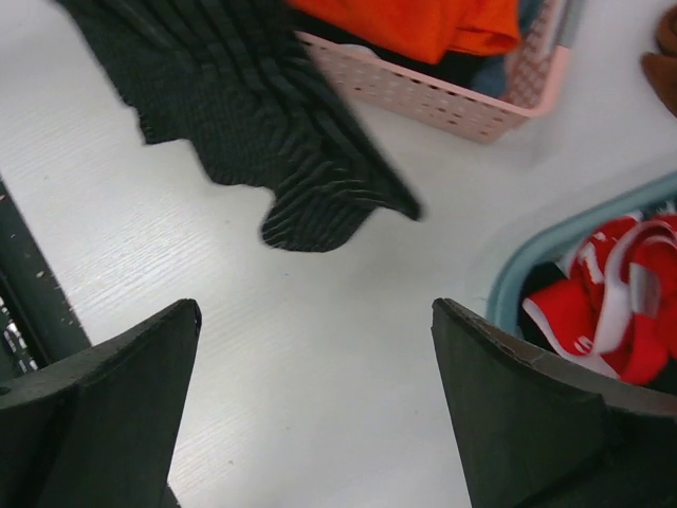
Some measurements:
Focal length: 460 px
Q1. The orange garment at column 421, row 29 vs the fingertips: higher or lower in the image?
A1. Higher

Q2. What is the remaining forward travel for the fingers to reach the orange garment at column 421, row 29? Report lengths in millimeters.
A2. 257 mm

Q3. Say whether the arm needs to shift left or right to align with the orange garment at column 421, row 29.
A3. Right

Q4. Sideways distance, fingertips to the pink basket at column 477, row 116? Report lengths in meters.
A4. Right: 0.132 m

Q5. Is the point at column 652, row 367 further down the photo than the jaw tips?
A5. Yes

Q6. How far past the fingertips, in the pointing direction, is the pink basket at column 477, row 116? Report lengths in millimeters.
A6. 244 mm

